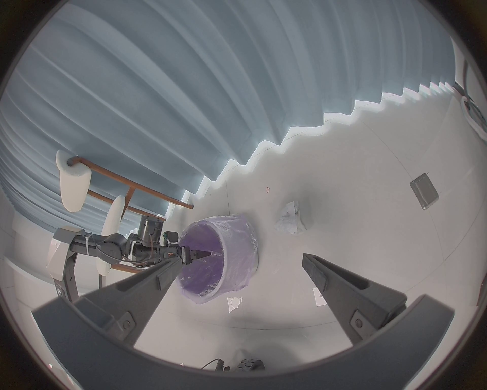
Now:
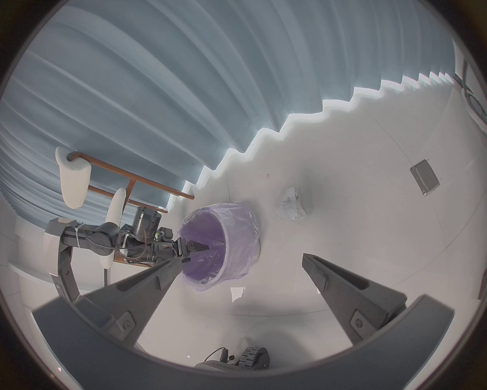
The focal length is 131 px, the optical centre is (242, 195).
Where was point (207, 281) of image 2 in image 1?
[205, 294]
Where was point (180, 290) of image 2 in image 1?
[177, 299]
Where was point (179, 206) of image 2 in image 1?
[178, 215]
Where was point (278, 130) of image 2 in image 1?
[278, 143]
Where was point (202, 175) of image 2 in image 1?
[202, 185]
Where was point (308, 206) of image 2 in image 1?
[307, 221]
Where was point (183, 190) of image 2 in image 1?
[182, 199]
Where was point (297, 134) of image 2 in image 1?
[298, 147]
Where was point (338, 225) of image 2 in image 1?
[337, 241]
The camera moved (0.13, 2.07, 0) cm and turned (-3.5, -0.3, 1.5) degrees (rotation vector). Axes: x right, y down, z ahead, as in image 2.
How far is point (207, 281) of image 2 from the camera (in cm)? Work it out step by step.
Match in image 1: (205, 294)
Lens distortion: too large to triangulate
Depth ≈ 29.9 cm
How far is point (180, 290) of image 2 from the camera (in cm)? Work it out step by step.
Match in image 1: (177, 299)
Lens distortion: too large to triangulate
Depth ≈ 64.2 cm
